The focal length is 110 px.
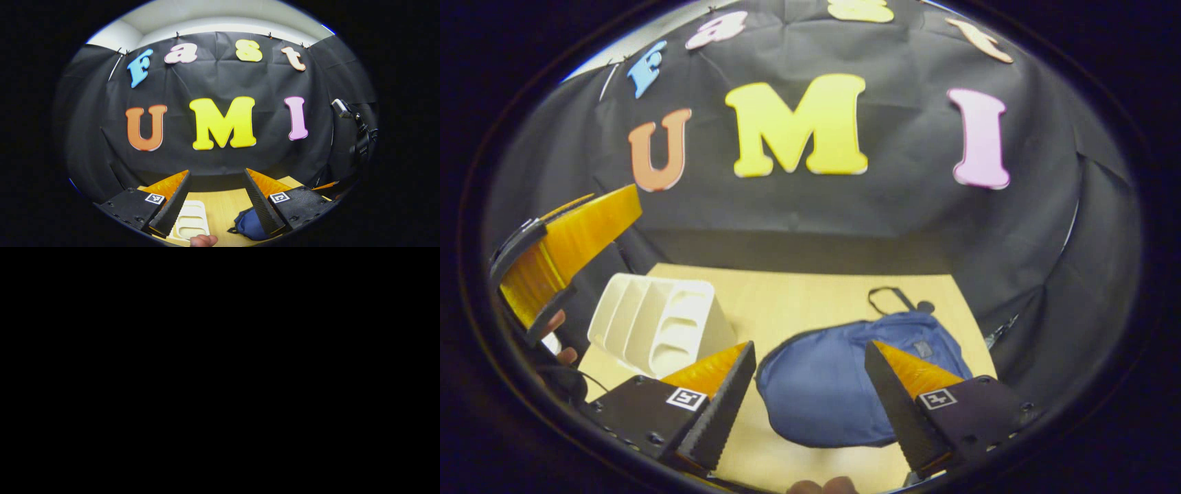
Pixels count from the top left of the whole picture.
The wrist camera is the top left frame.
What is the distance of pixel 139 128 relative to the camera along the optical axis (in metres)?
0.534

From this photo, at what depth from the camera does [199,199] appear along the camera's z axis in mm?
459

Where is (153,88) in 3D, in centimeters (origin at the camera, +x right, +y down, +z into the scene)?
(-41.7, -26.1, 55.8)

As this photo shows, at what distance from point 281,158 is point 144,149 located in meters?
0.827

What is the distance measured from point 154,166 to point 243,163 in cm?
53.0

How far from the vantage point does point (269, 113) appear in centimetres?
55.6

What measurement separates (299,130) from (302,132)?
0.090 feet

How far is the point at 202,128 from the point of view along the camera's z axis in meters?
0.559

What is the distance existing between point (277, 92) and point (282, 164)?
0.503m

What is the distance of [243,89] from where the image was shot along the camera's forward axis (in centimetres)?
57.5

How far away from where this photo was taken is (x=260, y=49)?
0.579 metres

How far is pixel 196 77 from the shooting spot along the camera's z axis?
575 mm

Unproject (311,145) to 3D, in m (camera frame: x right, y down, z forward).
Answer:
(0.605, 0.156, 0.521)

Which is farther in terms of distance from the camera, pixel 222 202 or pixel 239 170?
pixel 239 170

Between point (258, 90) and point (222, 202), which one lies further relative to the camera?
point (258, 90)

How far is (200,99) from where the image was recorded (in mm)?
566

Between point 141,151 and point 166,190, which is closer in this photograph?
point 166,190
